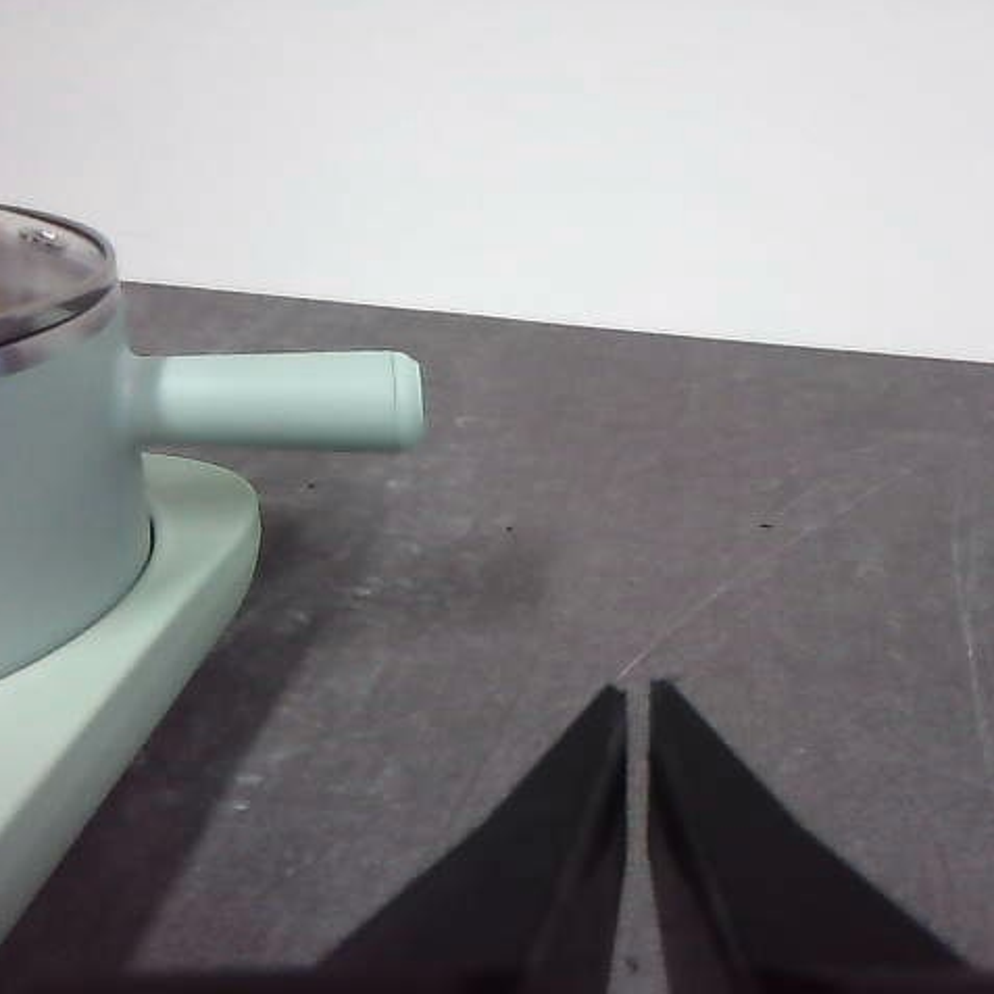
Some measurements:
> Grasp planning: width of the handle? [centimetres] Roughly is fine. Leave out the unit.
3
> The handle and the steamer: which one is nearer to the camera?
steamer
